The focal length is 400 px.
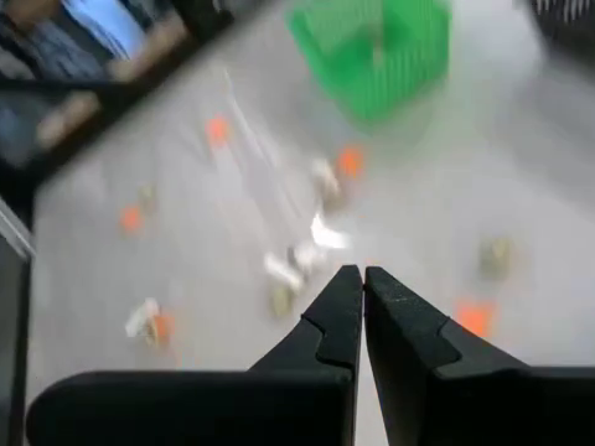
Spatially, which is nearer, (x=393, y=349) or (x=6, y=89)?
(x=393, y=349)

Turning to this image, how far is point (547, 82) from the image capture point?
0.28 meters

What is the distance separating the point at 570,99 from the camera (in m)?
0.27

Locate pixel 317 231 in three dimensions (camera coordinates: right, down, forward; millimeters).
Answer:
(17, 6, 327)

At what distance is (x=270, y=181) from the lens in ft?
1.25

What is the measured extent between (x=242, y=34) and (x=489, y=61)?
1.151 ft

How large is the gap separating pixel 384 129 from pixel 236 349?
0.22 m

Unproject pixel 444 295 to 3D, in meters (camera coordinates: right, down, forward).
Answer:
(0.094, 0.046, 0.251)

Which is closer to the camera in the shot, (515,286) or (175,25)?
(515,286)

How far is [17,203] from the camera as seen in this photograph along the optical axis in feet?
1.96

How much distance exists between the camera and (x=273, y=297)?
0.31 metres

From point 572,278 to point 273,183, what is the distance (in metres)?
0.25

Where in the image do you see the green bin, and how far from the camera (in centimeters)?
(370, 46), 39.7 centimeters

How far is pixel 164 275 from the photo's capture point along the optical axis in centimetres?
39.4

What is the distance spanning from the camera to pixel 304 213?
0.34m

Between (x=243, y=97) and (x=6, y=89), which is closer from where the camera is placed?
(x=243, y=97)

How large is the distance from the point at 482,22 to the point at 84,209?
498 mm

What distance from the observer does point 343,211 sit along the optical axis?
32.2 cm
